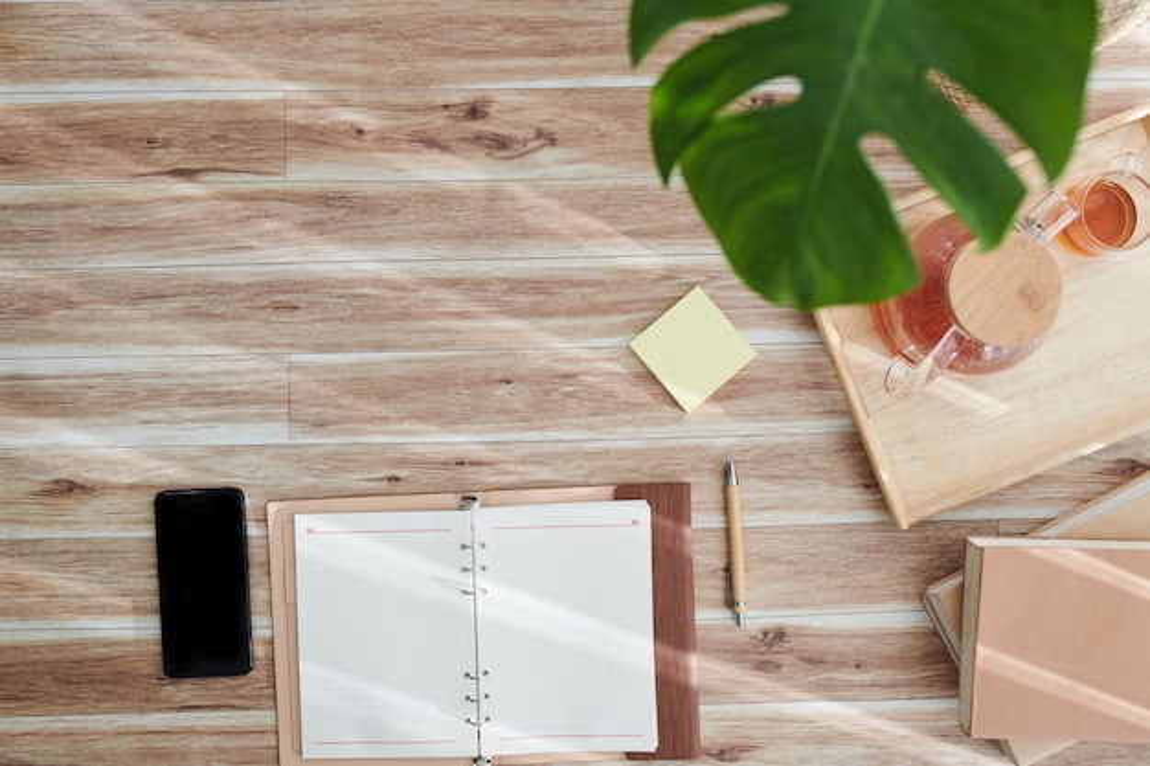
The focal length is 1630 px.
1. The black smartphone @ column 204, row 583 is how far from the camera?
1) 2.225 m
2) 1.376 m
2) 1.376 m
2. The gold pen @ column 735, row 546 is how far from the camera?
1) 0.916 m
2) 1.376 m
2) 1.376 m
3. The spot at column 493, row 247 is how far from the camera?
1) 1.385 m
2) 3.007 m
1) 1.385 m
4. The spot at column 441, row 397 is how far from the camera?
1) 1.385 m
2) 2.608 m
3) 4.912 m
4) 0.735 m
1) 1.385 m
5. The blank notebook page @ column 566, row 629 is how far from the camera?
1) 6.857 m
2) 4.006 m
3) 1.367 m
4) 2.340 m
3) 1.367 m
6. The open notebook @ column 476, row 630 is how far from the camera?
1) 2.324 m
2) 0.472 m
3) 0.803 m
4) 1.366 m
4) 1.366 m
